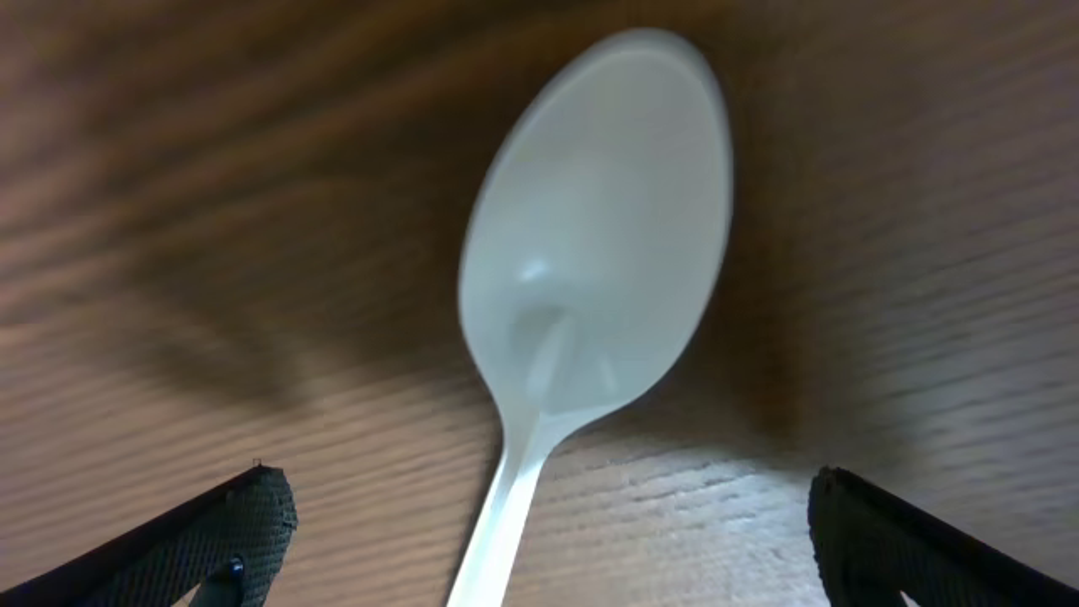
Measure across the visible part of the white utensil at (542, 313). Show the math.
True span ≈ 3.8 cm
Edge pixels: (461, 286), (675, 358)
Apparent span = √((675 - 461)² + (358 - 286)²) = 226 px
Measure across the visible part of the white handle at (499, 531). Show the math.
True span ≈ 1.0 cm
Edge pixels: (476, 522), (520, 539)
Apparent span = √((520 - 476)² + (539 - 522)²) = 47 px
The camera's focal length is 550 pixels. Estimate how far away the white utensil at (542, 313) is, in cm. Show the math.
Depth = focal length · true span / apparent span = 550 · 3.8 / 226 = 9.2 cm
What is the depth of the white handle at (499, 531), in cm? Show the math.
Depth = focal length · true span / apparent span = 550 · 1.0 / 47 = 11.7 cm
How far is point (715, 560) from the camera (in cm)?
11.5
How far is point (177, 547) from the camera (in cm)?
6.8
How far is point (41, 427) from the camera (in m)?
0.126
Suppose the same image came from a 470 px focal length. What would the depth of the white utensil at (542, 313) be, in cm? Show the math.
Depth = focal length · true span / apparent span = 470 · 3.8 / 226 = 7.9 cm
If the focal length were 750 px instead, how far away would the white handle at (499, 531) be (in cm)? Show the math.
Depth = focal length · true span / apparent span = 750 · 1.0 / 47 = 16.0 cm
